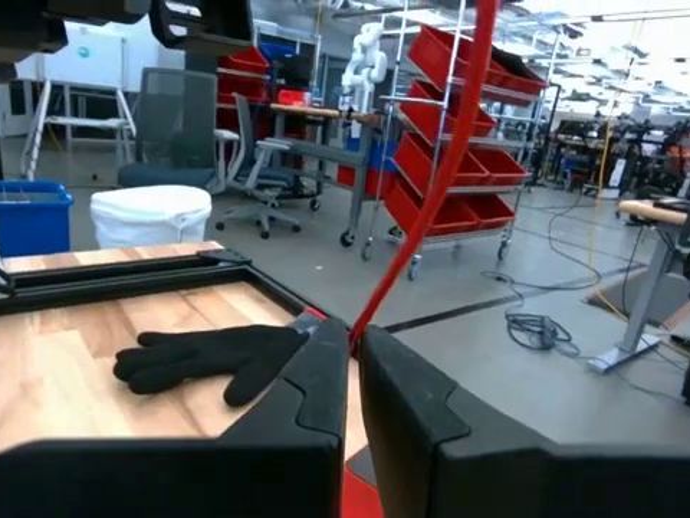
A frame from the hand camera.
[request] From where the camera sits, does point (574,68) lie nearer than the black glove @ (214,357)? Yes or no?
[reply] No
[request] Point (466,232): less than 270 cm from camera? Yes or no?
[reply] No
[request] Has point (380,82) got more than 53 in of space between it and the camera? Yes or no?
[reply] Yes
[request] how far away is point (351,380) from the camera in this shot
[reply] The depth is 45.3 cm.
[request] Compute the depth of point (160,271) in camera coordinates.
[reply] Close to 60.9 cm.
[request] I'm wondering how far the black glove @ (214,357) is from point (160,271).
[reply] Roughly 24.3 cm in a straight line.
